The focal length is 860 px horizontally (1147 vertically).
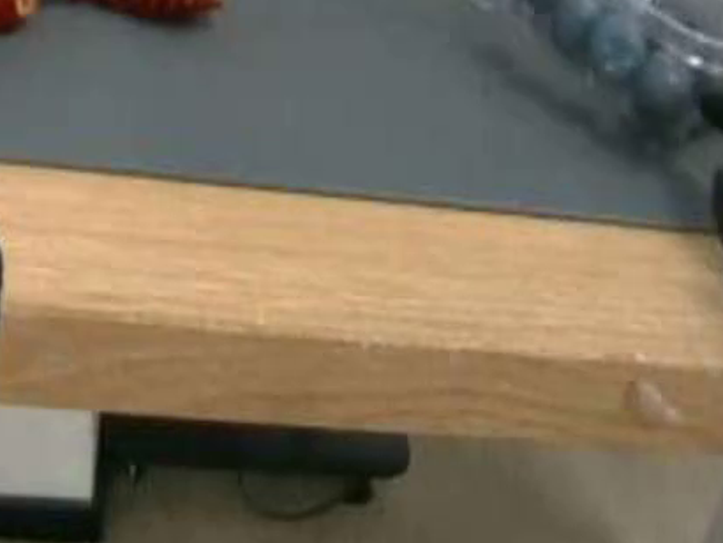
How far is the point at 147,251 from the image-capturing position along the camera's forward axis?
20.9 centimetres

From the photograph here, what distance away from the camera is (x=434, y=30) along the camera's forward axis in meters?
0.348

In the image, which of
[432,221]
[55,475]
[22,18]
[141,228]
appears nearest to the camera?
[141,228]

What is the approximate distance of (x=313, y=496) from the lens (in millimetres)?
1250

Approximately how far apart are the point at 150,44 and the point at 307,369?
0.131 meters

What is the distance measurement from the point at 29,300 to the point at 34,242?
1.8 cm

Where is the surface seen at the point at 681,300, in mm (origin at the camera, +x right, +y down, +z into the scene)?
(84, 5, 240)

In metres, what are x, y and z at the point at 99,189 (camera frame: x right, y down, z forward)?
(-0.070, -0.016, 0.223)

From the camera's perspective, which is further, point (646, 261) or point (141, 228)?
point (646, 261)

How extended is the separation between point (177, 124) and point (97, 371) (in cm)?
7.7

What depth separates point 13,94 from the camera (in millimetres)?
249

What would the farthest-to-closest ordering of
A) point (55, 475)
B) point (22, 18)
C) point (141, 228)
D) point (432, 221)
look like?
point (55, 475) → point (22, 18) → point (432, 221) → point (141, 228)

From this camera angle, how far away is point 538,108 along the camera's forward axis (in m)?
0.310

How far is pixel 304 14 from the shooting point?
33.7 centimetres

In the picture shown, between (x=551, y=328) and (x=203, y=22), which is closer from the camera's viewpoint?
(x=551, y=328)

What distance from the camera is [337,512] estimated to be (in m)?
1.239

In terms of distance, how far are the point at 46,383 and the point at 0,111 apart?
7.7 cm

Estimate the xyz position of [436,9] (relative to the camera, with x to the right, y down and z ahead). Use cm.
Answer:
(3.1, -8.4, 36.7)

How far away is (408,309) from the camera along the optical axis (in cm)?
21.3

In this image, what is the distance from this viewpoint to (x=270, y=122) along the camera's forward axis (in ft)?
0.876

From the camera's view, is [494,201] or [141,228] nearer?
[141,228]

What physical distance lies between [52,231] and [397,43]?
0.541 ft

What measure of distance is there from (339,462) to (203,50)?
96.2cm
